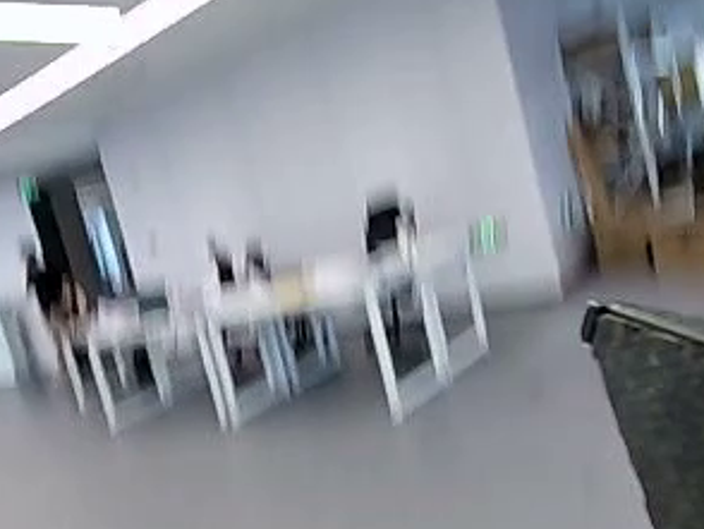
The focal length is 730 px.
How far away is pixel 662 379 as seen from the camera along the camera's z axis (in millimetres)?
89

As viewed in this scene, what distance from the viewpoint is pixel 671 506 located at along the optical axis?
90 mm

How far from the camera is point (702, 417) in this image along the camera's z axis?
0.08m

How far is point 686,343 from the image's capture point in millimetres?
85

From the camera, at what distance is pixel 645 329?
9.4 centimetres
